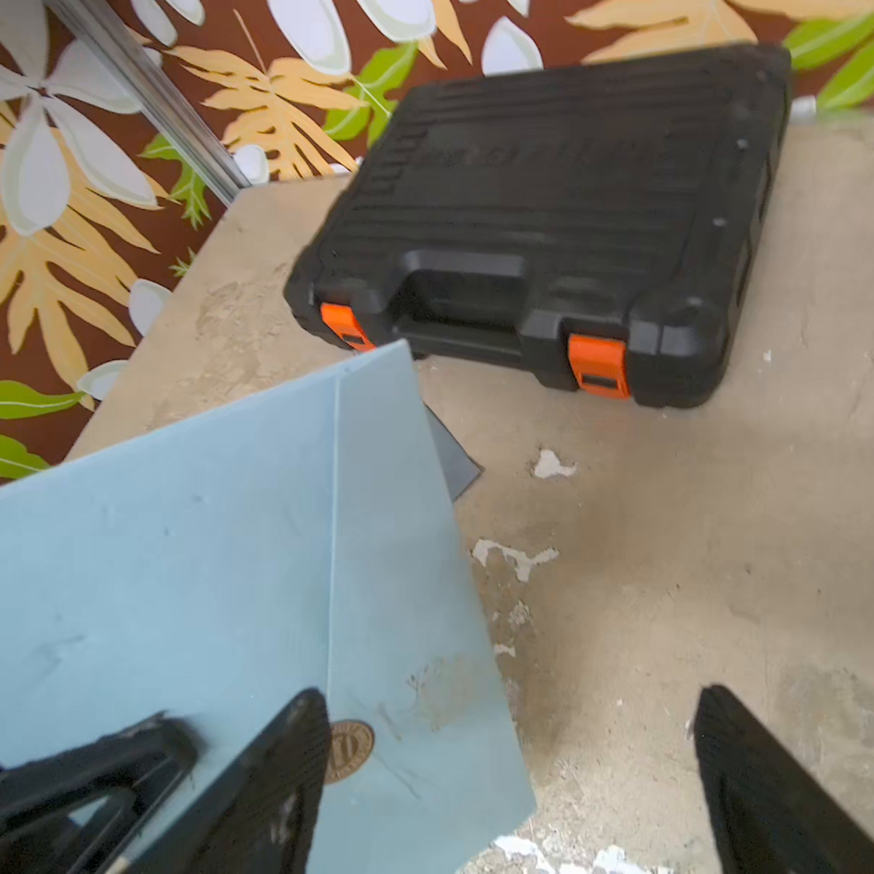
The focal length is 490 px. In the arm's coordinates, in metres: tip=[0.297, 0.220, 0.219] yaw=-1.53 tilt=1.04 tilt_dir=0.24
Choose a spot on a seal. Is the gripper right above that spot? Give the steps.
Seal: pixel (350, 748)
Spot straight below the gripper: (634, 740)
Error right in the image ~ -0.066 m
Error up in the image ~ -0.005 m
Image right, in the arm's axes = (cos(yaw), sin(yaw)) = (cos(-1.53), sin(-1.53)) = (0.041, -0.999)
Image up, in the arm's axes = (-sin(yaw), cos(yaw)) = (0.999, 0.041)
Move = error right * image right + error up * image up = -0.066 * (0.041, -0.999) + (-0.005) * (0.999, 0.041) = (-0.008, 0.066) m
New position = tip + move = (0.297, 0.220) + (-0.008, 0.066) = (0.289, 0.286) m
Length of the move = sqrt((-0.008)**2 + 0.066**2) = 0.066 m
Lined up (within 0.02 m)? 0.066 >= 0.02, so no
